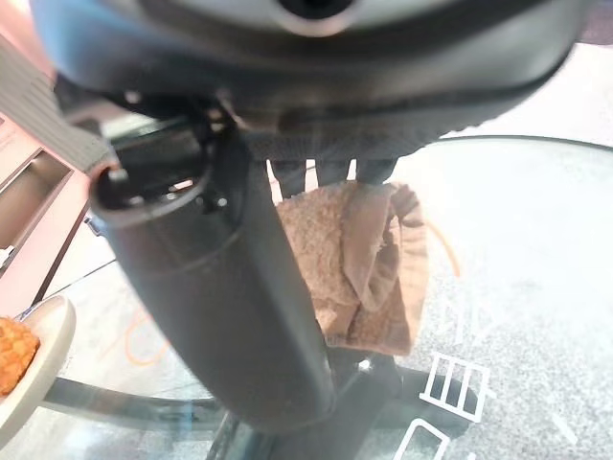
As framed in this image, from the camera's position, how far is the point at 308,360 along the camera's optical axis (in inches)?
2.91

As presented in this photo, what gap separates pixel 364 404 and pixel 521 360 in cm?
7.2

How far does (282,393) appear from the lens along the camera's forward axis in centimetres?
7.4

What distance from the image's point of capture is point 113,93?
47 millimetres

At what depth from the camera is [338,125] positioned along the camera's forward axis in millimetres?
53

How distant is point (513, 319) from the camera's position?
0.125m

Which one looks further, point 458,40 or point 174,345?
point 174,345

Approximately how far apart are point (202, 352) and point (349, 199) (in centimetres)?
7.2

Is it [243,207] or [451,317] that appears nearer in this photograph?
[243,207]

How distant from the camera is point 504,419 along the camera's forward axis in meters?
0.109

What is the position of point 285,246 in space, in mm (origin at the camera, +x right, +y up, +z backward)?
(-4, -2, -69)

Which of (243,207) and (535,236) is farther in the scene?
(535,236)

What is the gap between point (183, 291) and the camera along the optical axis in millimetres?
55

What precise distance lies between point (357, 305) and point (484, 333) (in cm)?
6.4

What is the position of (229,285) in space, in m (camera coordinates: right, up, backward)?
(-0.014, -0.009, -0.056)

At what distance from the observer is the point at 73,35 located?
0.040m

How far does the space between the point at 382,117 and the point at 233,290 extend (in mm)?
43
